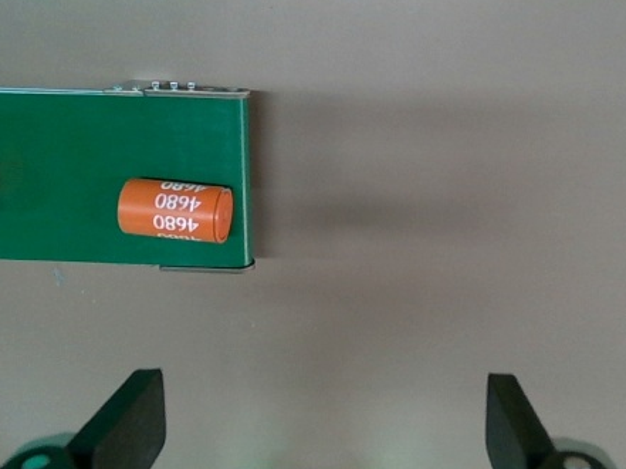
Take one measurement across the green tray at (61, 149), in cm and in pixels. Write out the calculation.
Actual size ≈ 14.8 cm
Opposite edges: (80, 91), (80, 260)
Size in pixels = 260 - 91 = 169 px
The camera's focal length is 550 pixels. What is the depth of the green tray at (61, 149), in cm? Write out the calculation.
Depth = focal length × actual size / size in pixels = 550 × 14.8 / 169 = 48.2 cm
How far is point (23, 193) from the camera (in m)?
0.46
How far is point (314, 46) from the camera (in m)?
0.49
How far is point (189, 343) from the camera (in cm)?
58.8
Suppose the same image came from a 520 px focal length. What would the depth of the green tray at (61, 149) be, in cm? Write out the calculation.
Depth = focal length × actual size / size in pixels = 520 × 14.8 / 169 = 45.5 cm
